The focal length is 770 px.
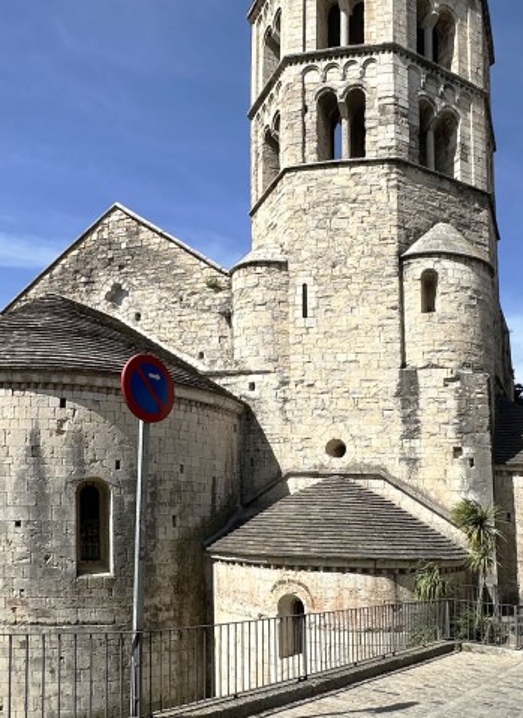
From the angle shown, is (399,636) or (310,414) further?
(310,414)

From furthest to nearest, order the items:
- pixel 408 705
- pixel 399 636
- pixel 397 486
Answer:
pixel 397 486, pixel 399 636, pixel 408 705

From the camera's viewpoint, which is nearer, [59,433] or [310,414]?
[59,433]

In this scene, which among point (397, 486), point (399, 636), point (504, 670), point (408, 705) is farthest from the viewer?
point (397, 486)

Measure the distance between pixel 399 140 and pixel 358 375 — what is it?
6368 millimetres

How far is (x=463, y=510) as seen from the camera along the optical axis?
17542 mm

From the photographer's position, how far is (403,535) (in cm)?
1648

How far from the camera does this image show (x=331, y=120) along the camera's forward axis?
72.2 ft

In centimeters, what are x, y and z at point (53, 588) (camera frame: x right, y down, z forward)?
(-404, 443, 1474)

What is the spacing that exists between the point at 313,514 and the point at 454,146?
11581 millimetres

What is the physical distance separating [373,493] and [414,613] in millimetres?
3663

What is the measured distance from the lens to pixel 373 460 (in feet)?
62.4

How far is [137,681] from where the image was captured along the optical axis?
316 inches

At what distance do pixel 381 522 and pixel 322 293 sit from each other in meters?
6.19

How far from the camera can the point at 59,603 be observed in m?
14.8

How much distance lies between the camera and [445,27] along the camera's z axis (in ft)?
75.3

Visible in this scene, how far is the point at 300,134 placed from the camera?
823 inches

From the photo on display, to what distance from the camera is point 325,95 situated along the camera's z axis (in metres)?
21.1

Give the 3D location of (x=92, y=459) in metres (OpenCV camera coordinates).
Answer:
(-3.44, 2.03, 15.40)

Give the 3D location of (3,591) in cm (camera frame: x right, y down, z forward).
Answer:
(-494, 445, 1453)

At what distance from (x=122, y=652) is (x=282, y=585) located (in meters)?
3.49

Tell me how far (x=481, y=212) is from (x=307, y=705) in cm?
1629

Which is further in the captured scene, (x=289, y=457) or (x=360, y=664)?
(x=289, y=457)
